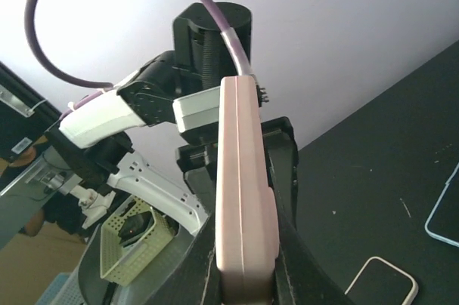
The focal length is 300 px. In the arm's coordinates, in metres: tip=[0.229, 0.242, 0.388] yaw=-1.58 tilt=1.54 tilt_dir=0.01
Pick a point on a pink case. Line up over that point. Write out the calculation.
Pink case: pixel (246, 214)
Spot straight below the gripper: below the image
Gap right in the image ≈ 0.011 m
Gap up in the image ≈ -0.014 m (measured parallel to the ground, though from here the point appears above the landing spot)
Image right, in the arm's axes = (cos(yaw), sin(yaw)) = (cos(-1.58), sin(-1.58)) = (-0.009, -1.000)
Image up, in the arm's axes = (-sin(yaw), cos(yaw)) = (1.000, -0.009)
Move = gap right × image right + gap up × image up = 0.011 × (-0.009, -1.000) + (-0.014) × (1.000, -0.009) = (-0.014, -0.011) m
Target = tip + move = (0.229, 0.242) + (-0.014, -0.011) = (0.215, 0.231) m
Length of the move = √((-0.014)² + (-0.011)²) = 0.018 m
Lined up before moving (within 0.02 m)? 0.018 < 0.02, so yes
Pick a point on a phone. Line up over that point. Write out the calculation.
Phone: pixel (380, 284)
Spot straight below the gripper: below the image
Gap right in the image ≈ -0.038 m
Gap up in the image ≈ 0.194 m
Image right, in the arm's axes = (cos(yaw), sin(yaw)) = (cos(-1.58), sin(-1.58)) = (-0.009, -1.000)
Image up, in the arm's axes = (-sin(yaw), cos(yaw)) = (1.000, -0.009)
Move = gap right × image right + gap up × image up = -0.038 × (-0.009, -1.000) + 0.194 × (1.000, -0.009) = (0.194, 0.036) m
Target = tip + move = (0.229, 0.242) + (0.194, 0.036) = (0.423, 0.278) m
Length of the move = √(0.194² + 0.036²) = 0.197 m
Lined up before moving (within 0.02 m)? 0.197 ≥ 0.02, so no
